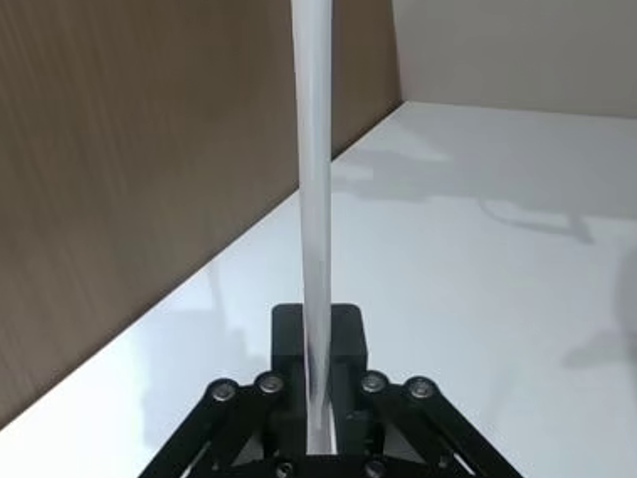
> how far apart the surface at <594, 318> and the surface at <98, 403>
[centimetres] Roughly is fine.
34
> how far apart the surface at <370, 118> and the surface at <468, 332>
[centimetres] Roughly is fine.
38
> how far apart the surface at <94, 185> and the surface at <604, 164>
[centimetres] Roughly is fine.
46
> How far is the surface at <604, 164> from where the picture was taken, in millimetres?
635
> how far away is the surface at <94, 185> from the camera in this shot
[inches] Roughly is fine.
19
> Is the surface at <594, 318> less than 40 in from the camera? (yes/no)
Yes
